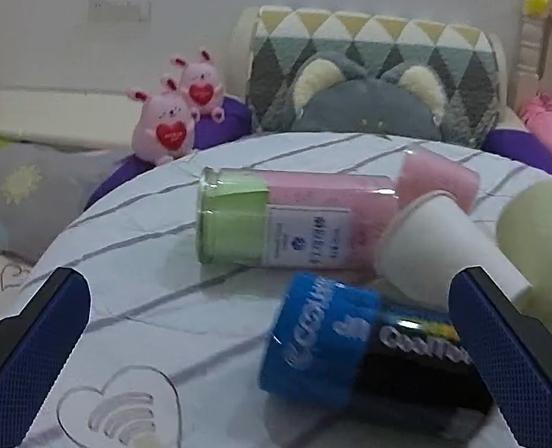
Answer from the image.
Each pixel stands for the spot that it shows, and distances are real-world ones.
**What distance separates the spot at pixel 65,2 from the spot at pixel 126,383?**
approx 57.9 inches

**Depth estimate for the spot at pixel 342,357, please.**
The depth is 7.0 inches.

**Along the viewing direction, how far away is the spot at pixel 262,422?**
7.9 inches from the camera.

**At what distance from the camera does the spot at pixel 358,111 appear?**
36.4 inches or so.

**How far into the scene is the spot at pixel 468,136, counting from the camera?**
Maybe 39.5 inches.

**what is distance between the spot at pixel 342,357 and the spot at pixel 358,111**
Approximately 32.3 inches.

